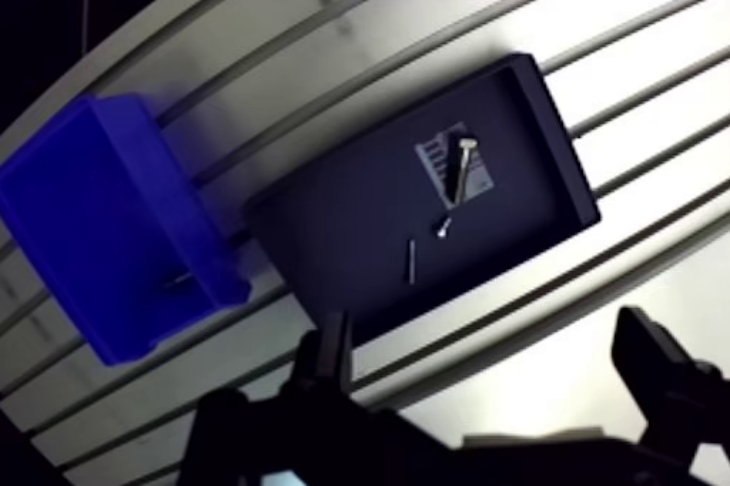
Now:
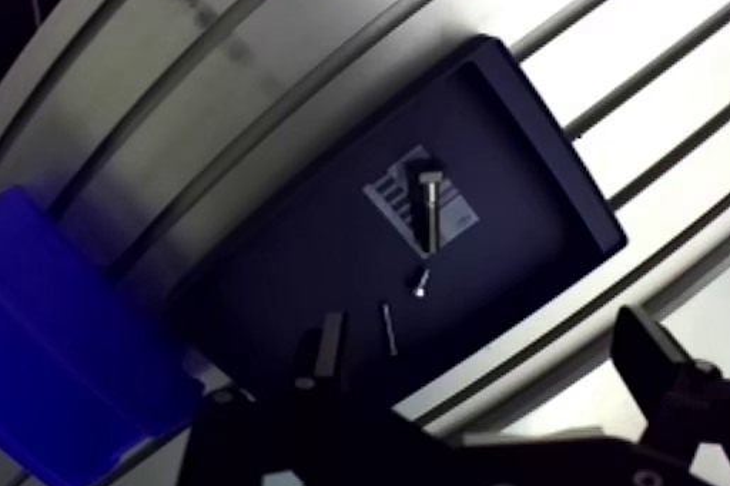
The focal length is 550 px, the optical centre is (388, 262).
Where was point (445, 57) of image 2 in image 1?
[490, 64]
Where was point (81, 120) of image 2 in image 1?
[206, 53]
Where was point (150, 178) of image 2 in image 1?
[252, 109]
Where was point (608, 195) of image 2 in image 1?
[593, 186]
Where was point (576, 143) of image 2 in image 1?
[575, 142]
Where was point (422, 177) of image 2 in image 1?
[462, 142]
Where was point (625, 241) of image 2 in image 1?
[599, 219]
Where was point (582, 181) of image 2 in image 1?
[575, 172]
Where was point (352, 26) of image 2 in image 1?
[430, 28]
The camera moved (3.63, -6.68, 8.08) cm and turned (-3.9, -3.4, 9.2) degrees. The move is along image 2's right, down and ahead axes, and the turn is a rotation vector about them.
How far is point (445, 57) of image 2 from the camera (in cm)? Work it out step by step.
Match in image 1: (490, 64)
Lens distortion: too large to triangulate
Depth ≈ 24.1 cm
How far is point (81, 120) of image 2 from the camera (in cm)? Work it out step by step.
Match in image 1: (206, 53)
Lens distortion: too large to triangulate
Depth ≈ 24.4 cm
